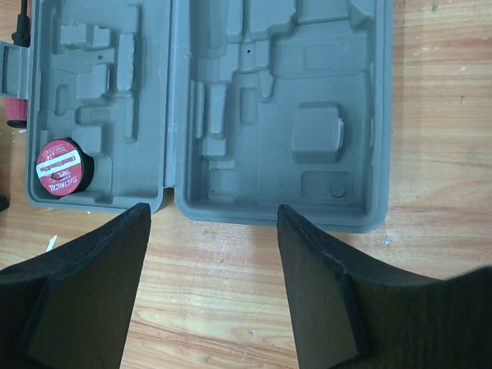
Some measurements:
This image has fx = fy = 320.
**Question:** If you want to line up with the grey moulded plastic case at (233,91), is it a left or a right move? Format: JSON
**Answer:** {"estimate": "right"}

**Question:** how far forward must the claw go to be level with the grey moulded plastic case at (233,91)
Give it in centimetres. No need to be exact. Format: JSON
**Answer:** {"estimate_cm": 9}

